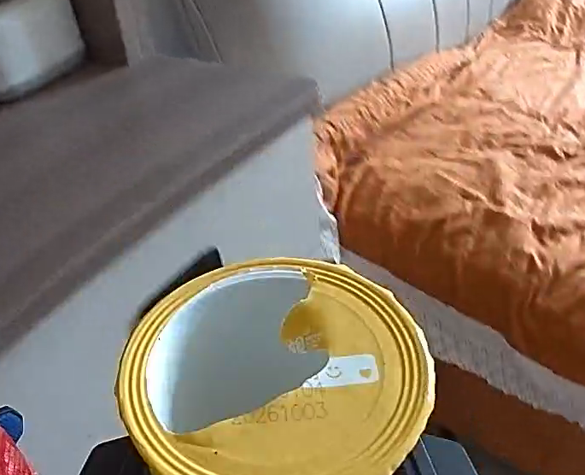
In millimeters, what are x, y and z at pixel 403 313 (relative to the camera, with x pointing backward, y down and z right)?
(-96, 14, 21)

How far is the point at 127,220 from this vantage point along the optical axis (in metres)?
0.275

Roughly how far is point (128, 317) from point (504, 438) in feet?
2.128

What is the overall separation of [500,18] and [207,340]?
1417 millimetres

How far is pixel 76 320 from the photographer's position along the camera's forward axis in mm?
287

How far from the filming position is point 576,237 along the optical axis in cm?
62.5

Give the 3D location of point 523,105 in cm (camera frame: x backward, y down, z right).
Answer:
(-88.3, -24.8, 42.5)

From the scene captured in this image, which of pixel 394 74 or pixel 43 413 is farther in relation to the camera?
pixel 394 74

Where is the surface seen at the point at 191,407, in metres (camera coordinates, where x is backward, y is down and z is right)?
(-0.093, 0.032, -0.019)

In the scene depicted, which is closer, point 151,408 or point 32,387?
point 151,408

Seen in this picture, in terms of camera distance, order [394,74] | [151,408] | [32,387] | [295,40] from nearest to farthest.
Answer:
[151,408] < [32,387] < [295,40] < [394,74]

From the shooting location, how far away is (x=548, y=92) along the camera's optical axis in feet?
3.035

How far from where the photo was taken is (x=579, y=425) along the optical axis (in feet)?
1.962

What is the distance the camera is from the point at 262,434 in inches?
3.27

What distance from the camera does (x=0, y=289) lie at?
24.1 centimetres

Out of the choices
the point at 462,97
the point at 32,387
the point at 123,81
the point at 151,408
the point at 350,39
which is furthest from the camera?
the point at 462,97

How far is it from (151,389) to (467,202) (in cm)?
64.7

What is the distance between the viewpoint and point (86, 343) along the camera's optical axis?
299 mm

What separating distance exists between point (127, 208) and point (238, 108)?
0.125 meters

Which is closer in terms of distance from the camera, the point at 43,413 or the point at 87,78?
the point at 43,413

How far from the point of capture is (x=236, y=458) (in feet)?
0.261

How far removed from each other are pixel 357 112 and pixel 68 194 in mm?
530

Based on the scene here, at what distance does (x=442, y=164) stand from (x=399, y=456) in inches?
28.21
